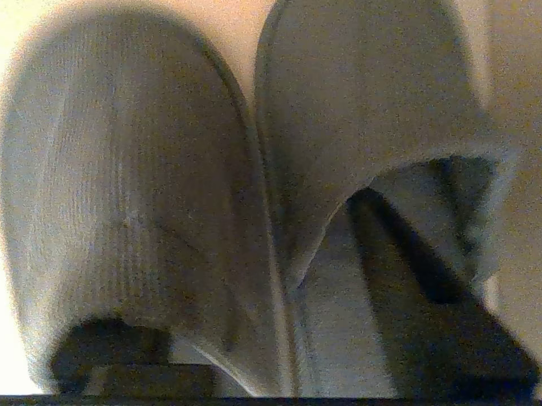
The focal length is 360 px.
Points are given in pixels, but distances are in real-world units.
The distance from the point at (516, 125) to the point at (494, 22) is 2 inches.
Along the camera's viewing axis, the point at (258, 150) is 5 inches out.
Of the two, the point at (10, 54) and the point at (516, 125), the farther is the point at (516, 125).
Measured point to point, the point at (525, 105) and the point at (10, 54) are 9 inches apart.
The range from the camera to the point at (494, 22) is 7 inches.
